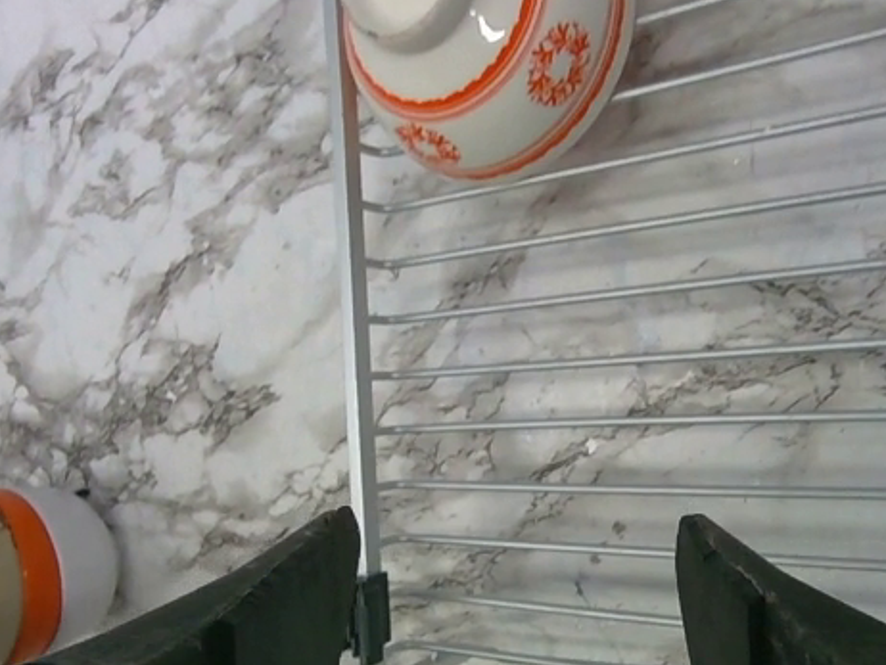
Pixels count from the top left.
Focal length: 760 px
* **the bowl at [488, 68] left/right of gripper:** Left.
* **fingertips to the bowl at [488, 68] along approach axis:** 6.5 in.
